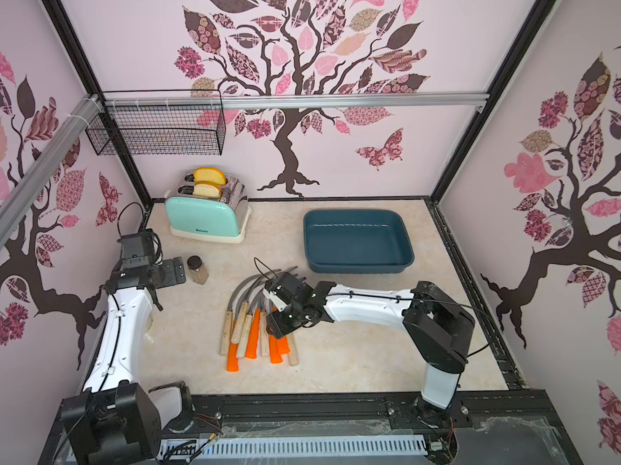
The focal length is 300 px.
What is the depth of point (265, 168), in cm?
118.8
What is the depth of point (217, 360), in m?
0.846
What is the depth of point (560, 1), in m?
0.732
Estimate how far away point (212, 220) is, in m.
1.019
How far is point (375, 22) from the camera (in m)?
0.799
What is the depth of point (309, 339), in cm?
88.4
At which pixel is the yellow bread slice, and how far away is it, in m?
(210, 175), 1.027 m
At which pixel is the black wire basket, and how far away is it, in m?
(118, 131), 0.994 m
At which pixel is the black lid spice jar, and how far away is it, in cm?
(200, 275), 95.7 cm
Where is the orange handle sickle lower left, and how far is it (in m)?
(233, 358), 0.831 m
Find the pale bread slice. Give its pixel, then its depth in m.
(201, 189), 0.996 m
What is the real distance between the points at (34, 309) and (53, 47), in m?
0.655
